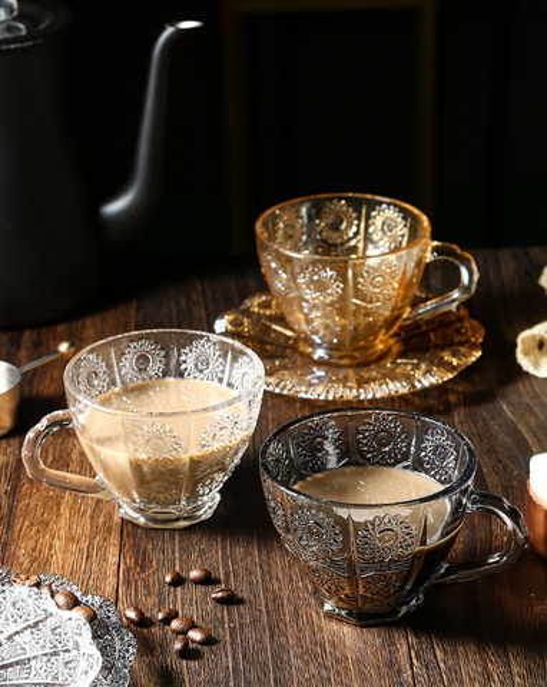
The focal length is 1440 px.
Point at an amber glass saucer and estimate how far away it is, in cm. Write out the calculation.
Pixel: (358, 381)
Edges: (215, 329), (476, 358)
Apparent span = sqrt((476 - 215)^2 + (358 - 329)^2) = 263 px
True span: about 13.9 cm
Distance = focal length * true span / apparent span = 1440 * 13.9 / 263 = 76.1 cm
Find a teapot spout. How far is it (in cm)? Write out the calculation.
Pixel: (148, 148)
Edges: (122, 242), (176, 22)
Apparent span = sqrt((176 - 122)^2 + (242 - 22)^2) = 227 px
True span: about 13.0 cm
Distance = focal length * true span / apparent span = 1440 * 13.0 / 227 = 82.5 cm
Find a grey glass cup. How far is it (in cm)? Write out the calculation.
Pixel: (380, 534)
Edges: (259, 460), (511, 563)
Apparent span = sqrt((511 - 259)^2 + (563 - 460)^2) = 272 px
True span: about 10.5 cm
Distance = focal length * true span / apparent span = 1440 * 10.5 / 272 = 55.6 cm
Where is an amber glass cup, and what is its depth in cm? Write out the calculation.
Pixel: (352, 271)
Edges: (261, 259), (473, 285)
Apparent span = sqrt((473 - 261)^2 + (285 - 259)^2) = 214 px
True span: about 11.2 cm
Distance = focal length * true span / apparent span = 1440 * 11.2 / 214 = 75.4 cm
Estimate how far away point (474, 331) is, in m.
0.787
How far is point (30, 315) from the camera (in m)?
0.809
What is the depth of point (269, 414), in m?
0.712
